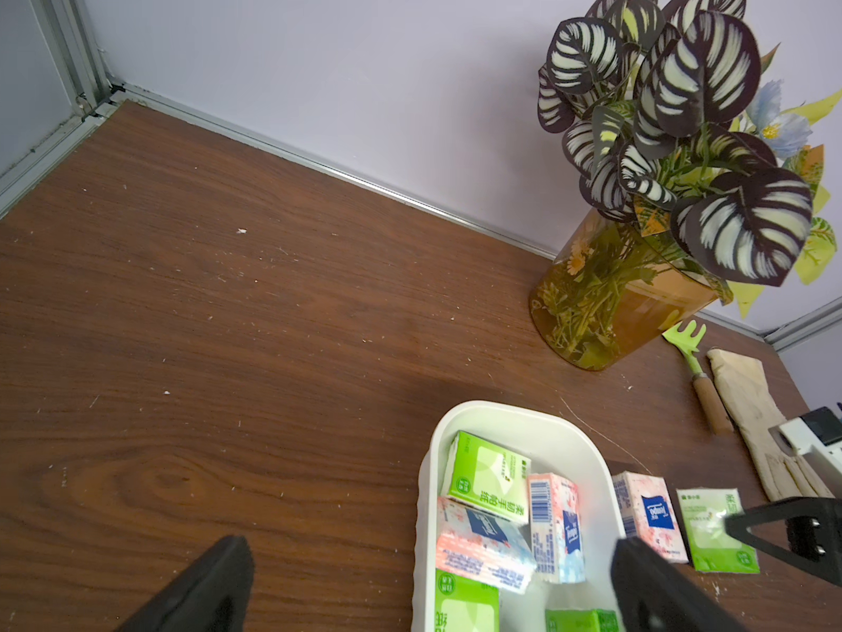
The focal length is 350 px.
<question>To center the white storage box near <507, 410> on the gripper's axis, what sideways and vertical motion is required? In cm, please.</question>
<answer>right 5.8 cm, then down 9.6 cm</answer>
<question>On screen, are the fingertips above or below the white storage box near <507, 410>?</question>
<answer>below</answer>
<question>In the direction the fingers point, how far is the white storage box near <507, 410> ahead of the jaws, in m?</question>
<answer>approximately 0.183 m</answer>
